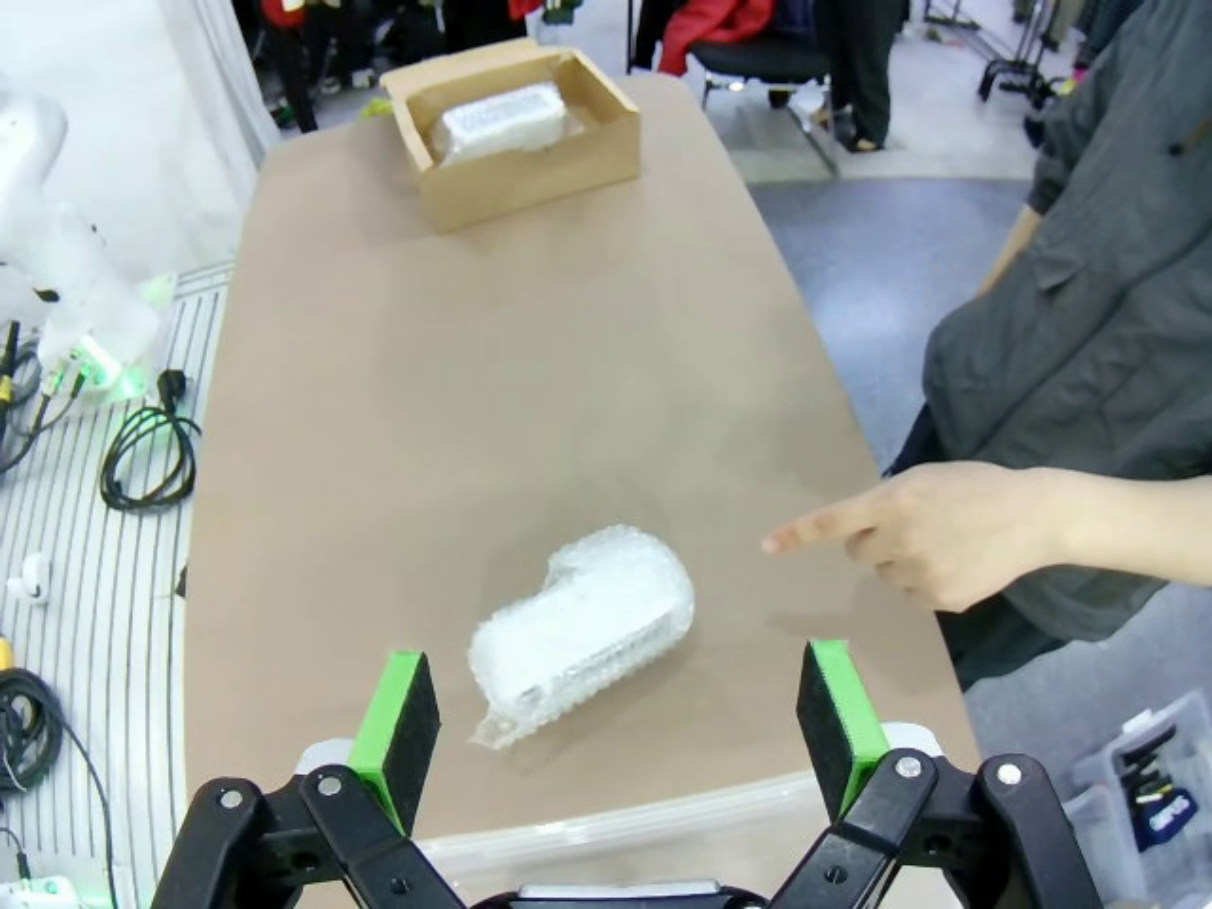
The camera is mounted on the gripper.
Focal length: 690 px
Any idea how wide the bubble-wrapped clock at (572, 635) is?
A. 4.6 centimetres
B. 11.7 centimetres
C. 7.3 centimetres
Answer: C
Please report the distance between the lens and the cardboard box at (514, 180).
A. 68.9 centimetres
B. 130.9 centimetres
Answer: A
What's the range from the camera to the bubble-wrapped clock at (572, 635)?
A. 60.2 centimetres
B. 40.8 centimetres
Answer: B
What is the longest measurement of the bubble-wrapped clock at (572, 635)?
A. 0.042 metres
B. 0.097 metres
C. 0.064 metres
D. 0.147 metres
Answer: D
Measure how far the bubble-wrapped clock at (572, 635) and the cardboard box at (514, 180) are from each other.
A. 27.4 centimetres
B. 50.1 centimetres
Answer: B
